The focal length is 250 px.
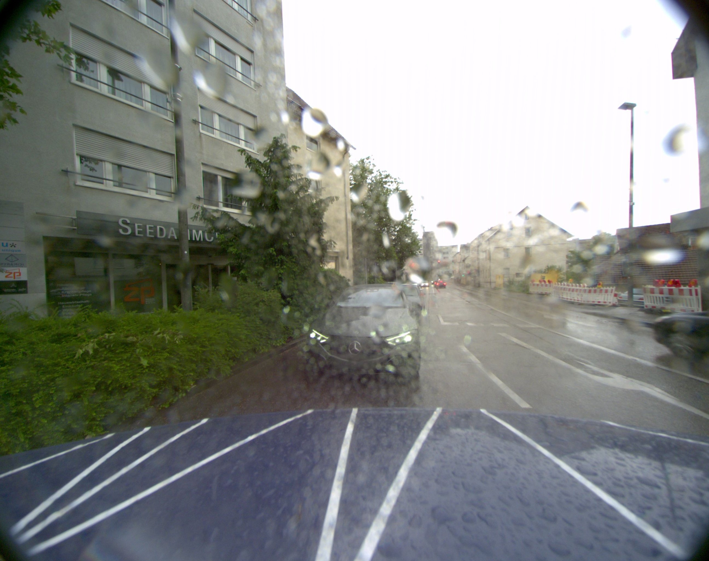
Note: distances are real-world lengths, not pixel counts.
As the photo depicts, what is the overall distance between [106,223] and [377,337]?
824 centimetres

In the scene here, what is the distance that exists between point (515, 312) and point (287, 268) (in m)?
39.3

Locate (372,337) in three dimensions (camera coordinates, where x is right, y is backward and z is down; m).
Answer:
(0.25, -3.82, 0.84)

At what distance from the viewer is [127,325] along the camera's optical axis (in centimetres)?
337

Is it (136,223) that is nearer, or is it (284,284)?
(284,284)

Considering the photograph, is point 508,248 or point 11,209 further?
point 508,248

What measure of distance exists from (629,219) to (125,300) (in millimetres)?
22599

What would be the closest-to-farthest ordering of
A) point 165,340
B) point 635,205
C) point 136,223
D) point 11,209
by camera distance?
point 165,340 → point 11,209 → point 136,223 → point 635,205

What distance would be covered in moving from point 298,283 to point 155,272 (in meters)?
7.07

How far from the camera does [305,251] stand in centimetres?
721

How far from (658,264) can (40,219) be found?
1622 inches

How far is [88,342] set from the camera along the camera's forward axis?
3.05 meters

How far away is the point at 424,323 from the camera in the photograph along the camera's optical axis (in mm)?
9969

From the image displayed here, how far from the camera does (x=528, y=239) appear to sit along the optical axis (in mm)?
35756

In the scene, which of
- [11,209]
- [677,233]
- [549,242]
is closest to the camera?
[11,209]

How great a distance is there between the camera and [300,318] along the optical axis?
701 centimetres

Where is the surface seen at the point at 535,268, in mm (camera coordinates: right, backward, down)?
(25744, -35665, -2110)

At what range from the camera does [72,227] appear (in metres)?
6.37

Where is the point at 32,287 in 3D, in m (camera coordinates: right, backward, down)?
(-7.74, -5.96, 0.10)

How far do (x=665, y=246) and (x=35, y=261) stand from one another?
186 feet

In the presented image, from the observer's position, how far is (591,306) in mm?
14984

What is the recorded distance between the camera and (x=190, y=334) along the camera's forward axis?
4.05 metres

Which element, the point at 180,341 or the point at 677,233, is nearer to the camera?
the point at 180,341
